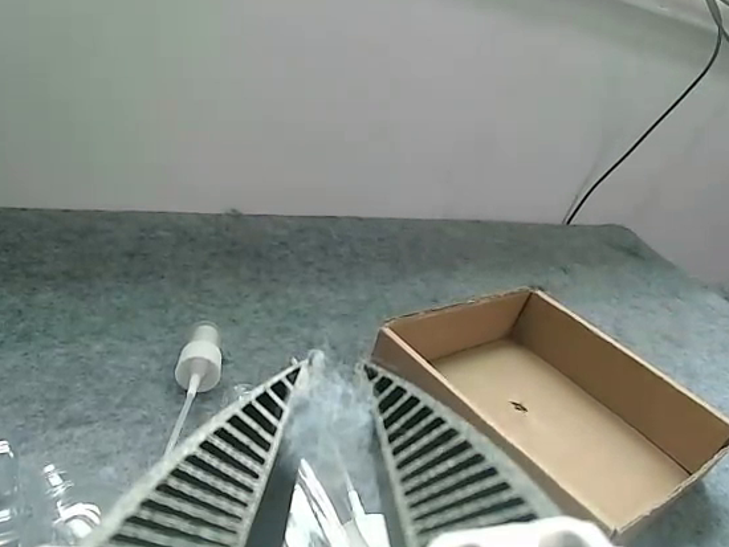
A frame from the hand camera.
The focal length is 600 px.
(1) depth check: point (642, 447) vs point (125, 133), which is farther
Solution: Of the two, point (642, 447) and point (125, 133), the farther is point (125, 133).
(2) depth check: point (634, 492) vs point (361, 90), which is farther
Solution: Of the two, point (634, 492) and point (361, 90), the farther is point (361, 90).
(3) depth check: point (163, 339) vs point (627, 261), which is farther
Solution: Of the two, point (163, 339) and point (627, 261), the farther is point (627, 261).
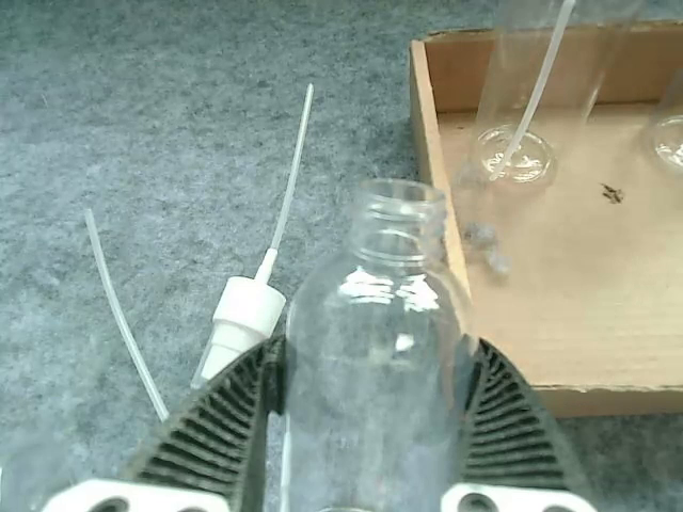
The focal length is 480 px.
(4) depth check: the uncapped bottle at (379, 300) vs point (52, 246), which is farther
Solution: Of the two, the uncapped bottle at (379, 300) and point (52, 246), the farther is point (52, 246).
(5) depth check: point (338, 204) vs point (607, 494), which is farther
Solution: Of the two, point (338, 204) and point (607, 494), the farther is point (338, 204).
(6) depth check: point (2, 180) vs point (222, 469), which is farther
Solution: Of the two, point (2, 180) and point (222, 469), the farther is point (2, 180).
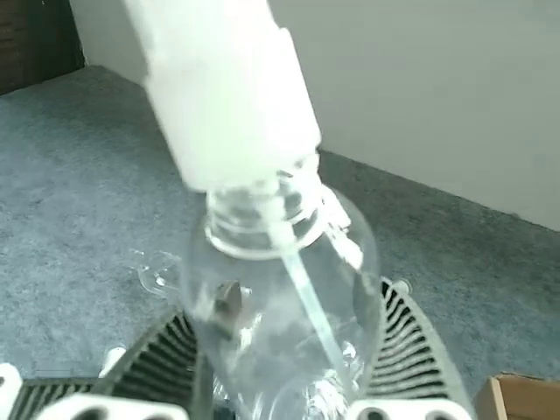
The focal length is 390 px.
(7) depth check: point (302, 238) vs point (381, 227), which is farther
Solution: Of the two, point (302, 238) and point (381, 227), the farther is point (381, 227).
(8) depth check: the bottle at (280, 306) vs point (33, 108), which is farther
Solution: Of the two, the bottle at (280, 306) and point (33, 108), the farther is point (33, 108).
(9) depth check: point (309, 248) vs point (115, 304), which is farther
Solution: Of the two, point (309, 248) and point (115, 304), the farther is point (115, 304).
